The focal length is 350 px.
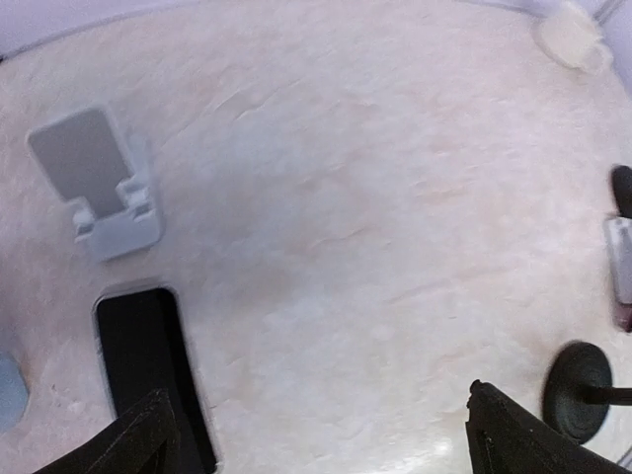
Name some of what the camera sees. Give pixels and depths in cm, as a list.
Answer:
- phone stand (104, 188): 21.4 cm

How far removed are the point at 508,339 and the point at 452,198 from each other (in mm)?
142

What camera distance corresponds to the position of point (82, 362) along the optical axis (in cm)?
22.1

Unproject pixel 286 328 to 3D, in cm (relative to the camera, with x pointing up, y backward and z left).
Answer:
(-6.8, -25.6, 2.3)

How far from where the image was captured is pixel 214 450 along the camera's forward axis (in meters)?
0.218

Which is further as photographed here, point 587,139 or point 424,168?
point 587,139

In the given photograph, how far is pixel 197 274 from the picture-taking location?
0.258 metres

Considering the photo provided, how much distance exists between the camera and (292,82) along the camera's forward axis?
1.081 feet

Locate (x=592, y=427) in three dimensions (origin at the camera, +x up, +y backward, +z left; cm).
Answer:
(-19.7, -24.4, -28.7)

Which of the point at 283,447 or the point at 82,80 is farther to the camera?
the point at 82,80

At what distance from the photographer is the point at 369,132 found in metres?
0.323

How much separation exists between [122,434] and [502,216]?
34.9cm

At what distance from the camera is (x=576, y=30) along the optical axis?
1.239 ft

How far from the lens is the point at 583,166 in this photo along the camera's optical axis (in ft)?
1.209

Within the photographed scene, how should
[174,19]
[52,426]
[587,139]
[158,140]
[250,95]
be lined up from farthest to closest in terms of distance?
[587,139] > [174,19] > [250,95] > [158,140] > [52,426]

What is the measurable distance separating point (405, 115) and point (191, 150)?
8.41 inches

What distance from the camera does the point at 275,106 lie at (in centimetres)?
31.7

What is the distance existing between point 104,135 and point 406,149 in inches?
10.25
